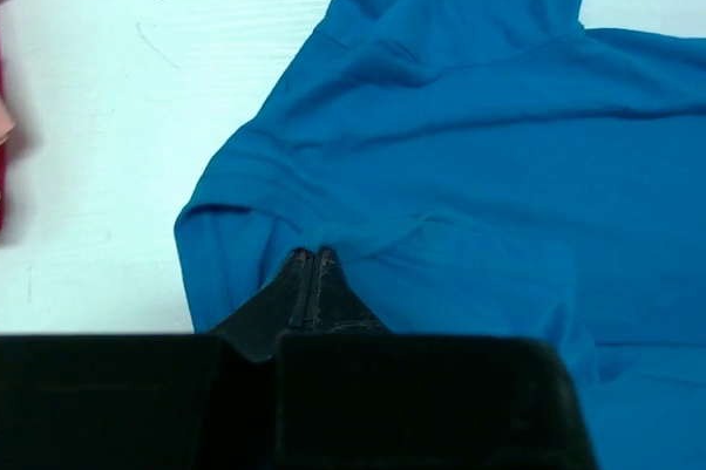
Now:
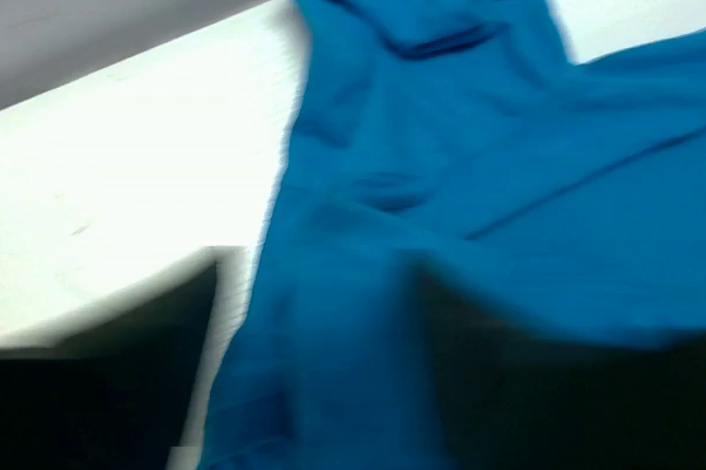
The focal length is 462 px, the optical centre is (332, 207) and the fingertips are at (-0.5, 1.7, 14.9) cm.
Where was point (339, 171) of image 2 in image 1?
[366, 31]
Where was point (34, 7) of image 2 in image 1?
out of view
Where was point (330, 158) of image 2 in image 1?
[362, 24]
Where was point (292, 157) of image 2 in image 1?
[330, 12]
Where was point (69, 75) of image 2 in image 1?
out of view
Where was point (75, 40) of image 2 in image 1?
out of view
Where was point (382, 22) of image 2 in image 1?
out of view
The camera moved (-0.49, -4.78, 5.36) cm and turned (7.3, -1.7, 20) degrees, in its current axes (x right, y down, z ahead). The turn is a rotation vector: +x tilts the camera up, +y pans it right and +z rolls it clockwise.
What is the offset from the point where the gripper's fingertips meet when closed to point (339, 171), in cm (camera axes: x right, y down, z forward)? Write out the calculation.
In image 1: (366, 31)
Lens distortion: small
Corrected for the turn = (366, 31) rotated by (-7.3, 1.7, -20) degrees = (328, 91)
Parallax in y = 91 - 171 = -80 px
Pixels from centre = 91 - 207 = -116 px
Depth = (focal length · move down - pixels from centre · move ahead) / parallax = (462 · (-4.78) - (-116) · 5.36) / (-80) = (-2208.36 - (-621.76)) / (-80) = -1586.6 / (-80) = 19.8 cm
Right of the camera = (x - centre x) · depth / focal length = (339 - 332) · 19.8 / 462 = 0.3 cm
Down from the camera = (y - centre y) · depth / focal length = (171 - 207) · 19.8 / 462 = -1.5 cm
From the fingertips = (right, down, depth) - fingertips = (0.3, -1.5, 19.8) - (-0.5, 1.7, 14.9) = (0.8, -3.2, 4.9) cm
If I closed now, would that point be between the fingertips? no
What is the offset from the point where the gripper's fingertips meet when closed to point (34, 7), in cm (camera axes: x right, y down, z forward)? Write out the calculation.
In image 1: out of view, so can't triangulate
Depth by eye ≈ 21.2 cm
Right of the camera ≈ -13.9 cm
Down from the camera ≈ -9.3 cm
From the fingertips = (right, down, depth) - fingertips = (-13.9, -9.3, 21.2) - (-0.5, 1.7, 14.9) = (-13.4, -11.0, 6.3) cm
If I closed now, would that point be between the fingertips? no
